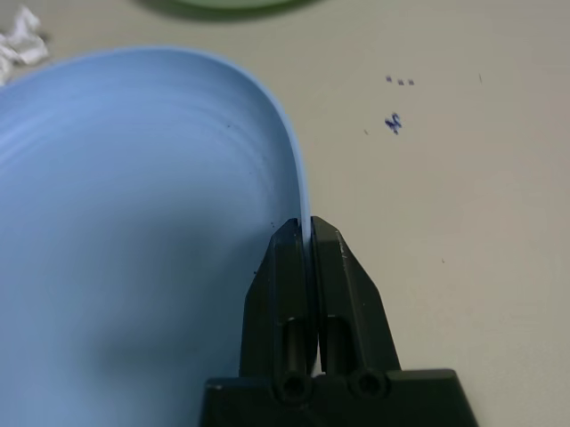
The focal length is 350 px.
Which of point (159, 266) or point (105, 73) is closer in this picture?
point (159, 266)

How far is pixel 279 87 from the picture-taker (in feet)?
0.581

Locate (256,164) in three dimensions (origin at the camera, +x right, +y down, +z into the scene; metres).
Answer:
(-0.010, -0.021, 0.149)

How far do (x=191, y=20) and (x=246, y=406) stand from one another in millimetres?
212

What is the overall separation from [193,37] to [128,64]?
0.055 meters

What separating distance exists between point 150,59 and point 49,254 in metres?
0.095

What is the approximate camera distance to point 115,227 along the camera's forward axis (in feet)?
0.474

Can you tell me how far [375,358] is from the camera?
0.071 m

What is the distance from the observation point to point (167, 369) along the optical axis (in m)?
0.118

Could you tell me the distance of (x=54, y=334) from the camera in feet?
0.421

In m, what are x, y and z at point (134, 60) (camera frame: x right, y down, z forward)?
(-0.066, -0.069, 0.158)

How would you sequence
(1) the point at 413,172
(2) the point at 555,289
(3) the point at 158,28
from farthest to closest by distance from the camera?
(3) the point at 158,28 → (1) the point at 413,172 → (2) the point at 555,289

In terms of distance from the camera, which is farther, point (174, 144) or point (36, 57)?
point (36, 57)

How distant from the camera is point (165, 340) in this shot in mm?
123

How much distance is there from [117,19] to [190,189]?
0.141m

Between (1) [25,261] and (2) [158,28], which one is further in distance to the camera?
(2) [158,28]

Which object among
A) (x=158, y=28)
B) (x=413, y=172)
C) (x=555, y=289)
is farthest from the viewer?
(x=158, y=28)

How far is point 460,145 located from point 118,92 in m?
0.159

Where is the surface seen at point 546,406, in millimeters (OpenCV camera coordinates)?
(85, 62, 112)

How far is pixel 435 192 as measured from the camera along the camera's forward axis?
0.146 metres

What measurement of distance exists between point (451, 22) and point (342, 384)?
0.194 metres

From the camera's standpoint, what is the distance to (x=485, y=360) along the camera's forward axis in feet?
0.389

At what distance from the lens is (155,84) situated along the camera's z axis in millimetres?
164
